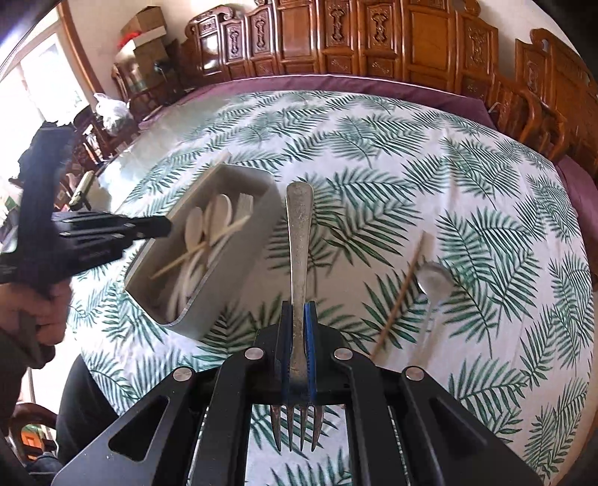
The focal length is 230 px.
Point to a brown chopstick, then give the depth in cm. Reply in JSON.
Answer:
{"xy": [400, 295], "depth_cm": 21.2}

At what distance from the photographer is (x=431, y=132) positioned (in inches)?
13.84

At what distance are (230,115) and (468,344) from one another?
67.5 cm

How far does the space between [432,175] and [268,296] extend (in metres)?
0.289

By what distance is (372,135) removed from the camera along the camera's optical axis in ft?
1.185

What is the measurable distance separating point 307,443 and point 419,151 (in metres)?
0.428

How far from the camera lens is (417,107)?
410mm

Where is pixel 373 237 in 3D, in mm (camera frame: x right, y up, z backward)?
(87, 17, -253)

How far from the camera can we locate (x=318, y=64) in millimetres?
935

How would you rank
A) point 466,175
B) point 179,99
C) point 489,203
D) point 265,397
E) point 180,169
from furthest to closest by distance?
point 179,99, point 180,169, point 466,175, point 489,203, point 265,397

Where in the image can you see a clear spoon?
(434, 280)

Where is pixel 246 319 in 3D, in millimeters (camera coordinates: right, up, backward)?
(-53, -70, -227)

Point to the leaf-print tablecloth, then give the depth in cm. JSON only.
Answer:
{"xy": [374, 149], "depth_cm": 33.9}

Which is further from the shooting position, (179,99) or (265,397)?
(179,99)

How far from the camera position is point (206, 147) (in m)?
0.442

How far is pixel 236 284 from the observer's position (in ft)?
0.803

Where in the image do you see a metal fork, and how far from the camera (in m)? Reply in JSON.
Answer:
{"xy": [299, 239], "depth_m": 0.140}

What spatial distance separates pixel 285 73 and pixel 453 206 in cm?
130.2

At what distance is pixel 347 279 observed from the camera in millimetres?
232

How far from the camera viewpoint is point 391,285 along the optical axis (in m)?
0.219

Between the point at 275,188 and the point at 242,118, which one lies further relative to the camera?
the point at 242,118
